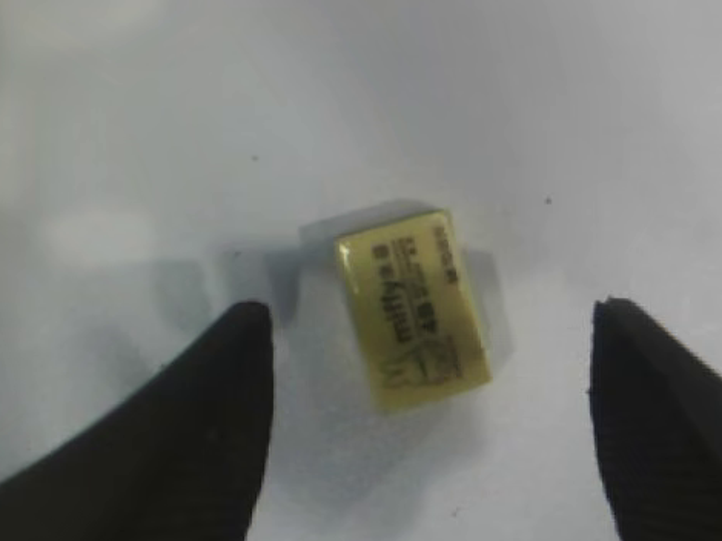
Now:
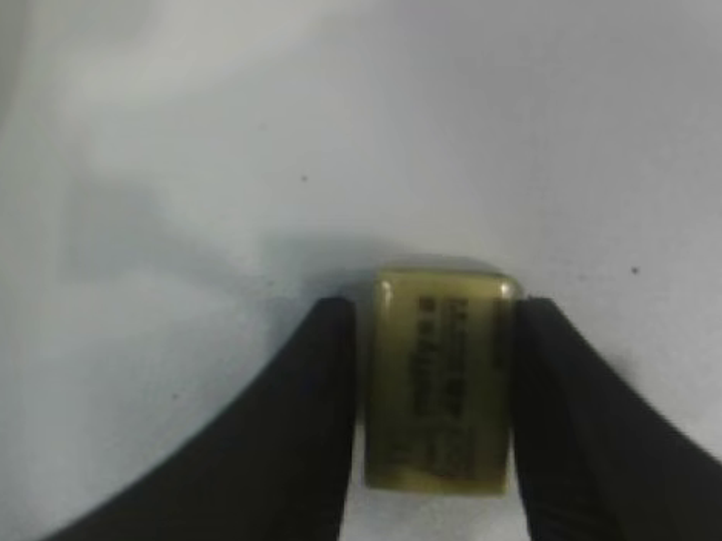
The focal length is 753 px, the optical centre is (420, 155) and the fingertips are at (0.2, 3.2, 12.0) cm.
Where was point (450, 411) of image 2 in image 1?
[427, 329]
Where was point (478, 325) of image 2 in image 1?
[427, 253]
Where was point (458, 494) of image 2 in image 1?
[455, 393]
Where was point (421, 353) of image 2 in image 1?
[388, 293]
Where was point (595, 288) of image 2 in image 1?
[516, 218]
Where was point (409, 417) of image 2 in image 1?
[396, 345]
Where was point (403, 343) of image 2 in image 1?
[371, 289]
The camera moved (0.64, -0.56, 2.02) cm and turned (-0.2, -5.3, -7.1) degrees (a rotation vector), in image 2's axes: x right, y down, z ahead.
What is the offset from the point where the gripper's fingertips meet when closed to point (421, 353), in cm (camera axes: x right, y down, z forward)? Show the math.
Match in image 1: (388, 293)
Lens distortion: small
With the camera's turn undone = (388, 293) rotated by (0.2, 5.3, 7.1) degrees = (441, 289)
Parallax in y = 289 - 353 = -64 px
Pixels from centre = 289 - 155 = 134 px
Depth = (focal length * move down - pixels from centre * move ahead) / parallax = (753 * (-0.56) - 134 * 2.02) / (-64) = (-421.68 - 270.68) / (-64) = -692.36 / (-64) = 10.8 cm
Right of the camera = (x - centre x) * depth / focal length = (421 - 420) * 10.8 / 753 = 0.0 cm
Down from the camera = (y - centre y) * depth / focal length = (353 - 155) * 10.8 / 753 = 2.8 cm
From the fingertips = (right, down, depth) - fingertips = (0.0, 2.8, 10.8) - (0.2, 3.2, 12.0) = (-0.2, -0.4, -1.2) cm
If I closed now, would that point be between the fingertips? yes
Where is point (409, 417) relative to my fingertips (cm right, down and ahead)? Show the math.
Match in image 1: (396, 345)
Lens distortion: small
With the camera's turn undone = (396, 345) rotated by (0.2, 5.3, 7.1) degrees = (442, 342)
Parallax in y = 342 - 417 = -75 px
Pixels from centre = 342 - 155 = 187 px
Depth = (focal length * move down - pixels from centre * move ahead) / parallax = (753 * (-0.56) - 187 * 2.02) / (-75) = (-421.68 - 377.74) / (-75) = -799.42 / (-75) = 10.7 cm
Right of the camera = (x - centre x) * depth / focal length = (409 - 420) * 10.7 / 753 = -0.2 cm
Down from the camera = (y - centre y) * depth / focal length = (417 - 155) * 10.7 / 753 = 3.7 cm
From the fingertips = (right, down, depth) - fingertips = (-0.2, 3.7, 10.7) - (0.2, 3.2, 12.0) = (-0.4, 0.5, -1.3) cm
If I closed now, would that point be between the fingertips? yes
